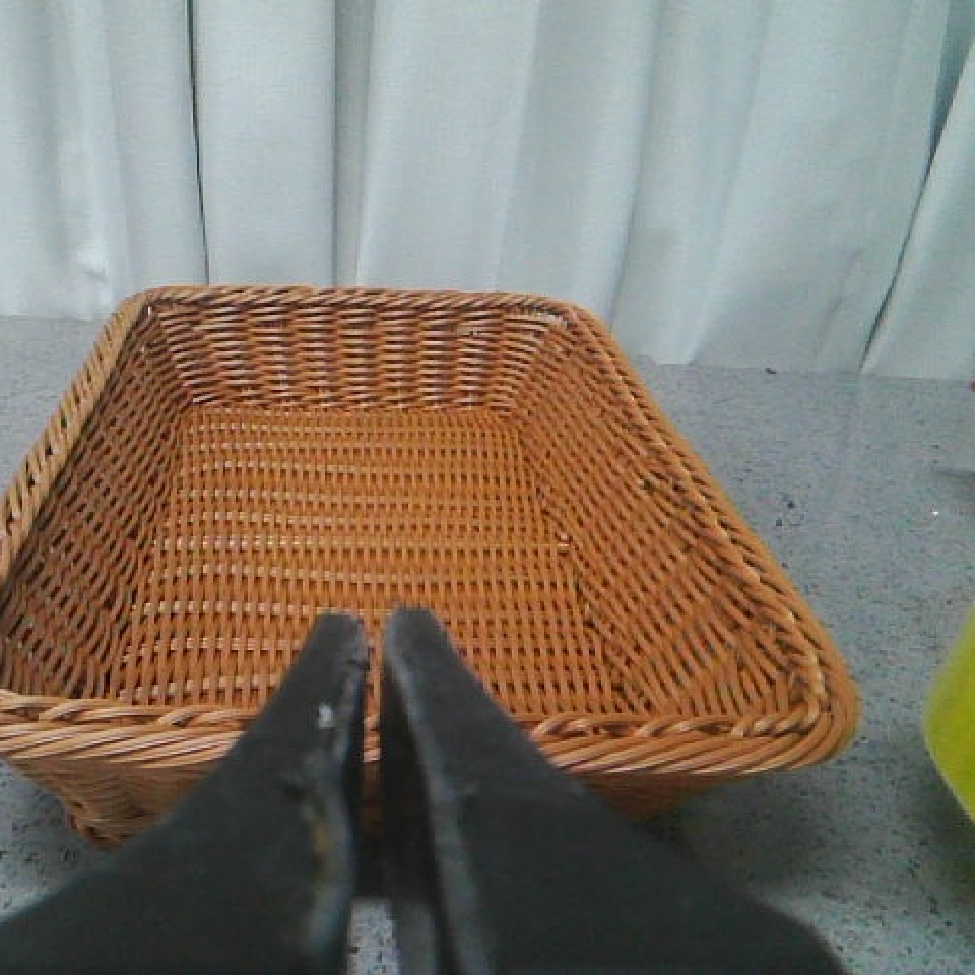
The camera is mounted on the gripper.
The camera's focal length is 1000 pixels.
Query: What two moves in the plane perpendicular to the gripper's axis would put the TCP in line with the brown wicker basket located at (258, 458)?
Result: left: 4.8cm; down: 9.8cm
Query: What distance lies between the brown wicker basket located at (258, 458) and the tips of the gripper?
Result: 36.0cm
